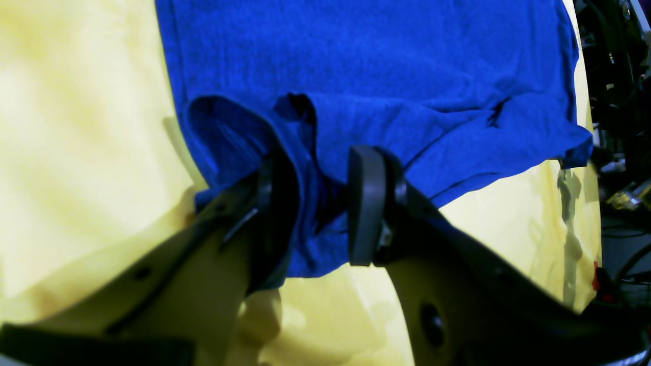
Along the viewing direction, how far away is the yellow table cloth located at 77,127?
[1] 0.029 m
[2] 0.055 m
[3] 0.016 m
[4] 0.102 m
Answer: [4] 0.102 m
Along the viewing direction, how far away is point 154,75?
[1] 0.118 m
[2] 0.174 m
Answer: [1] 0.118 m
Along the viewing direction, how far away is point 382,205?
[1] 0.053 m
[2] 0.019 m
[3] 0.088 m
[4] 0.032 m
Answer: [3] 0.088 m
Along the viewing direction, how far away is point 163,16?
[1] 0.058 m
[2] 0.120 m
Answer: [2] 0.120 m
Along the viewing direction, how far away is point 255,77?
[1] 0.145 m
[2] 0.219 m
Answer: [1] 0.145 m
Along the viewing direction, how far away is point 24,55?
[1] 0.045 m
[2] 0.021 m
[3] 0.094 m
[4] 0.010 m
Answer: [3] 0.094 m
